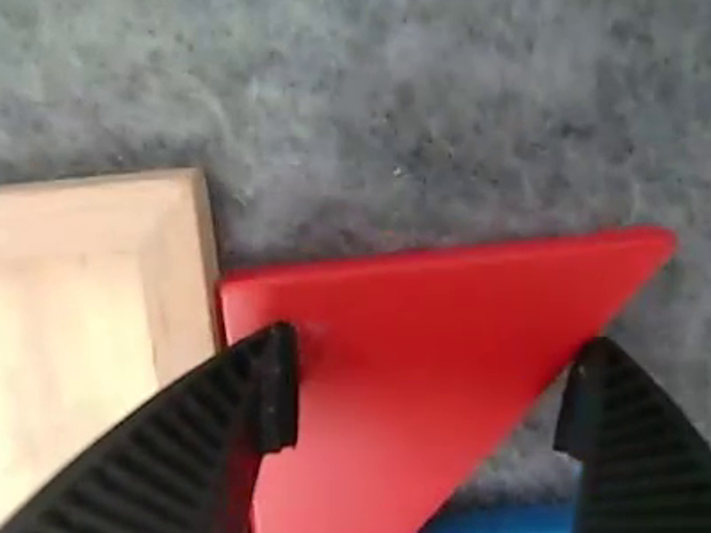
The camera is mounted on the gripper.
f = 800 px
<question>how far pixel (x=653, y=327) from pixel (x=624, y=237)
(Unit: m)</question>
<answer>0.017 m</answer>
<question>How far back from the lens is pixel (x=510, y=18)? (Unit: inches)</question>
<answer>4.6 in</answer>
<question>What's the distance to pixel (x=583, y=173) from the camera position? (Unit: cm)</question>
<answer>12.3 cm</answer>
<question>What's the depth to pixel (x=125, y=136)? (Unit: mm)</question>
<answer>123 mm</answer>
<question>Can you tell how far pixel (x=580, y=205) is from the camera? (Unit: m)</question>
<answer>0.124 m</answer>
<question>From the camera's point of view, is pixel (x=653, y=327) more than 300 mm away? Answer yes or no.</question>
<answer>no</answer>
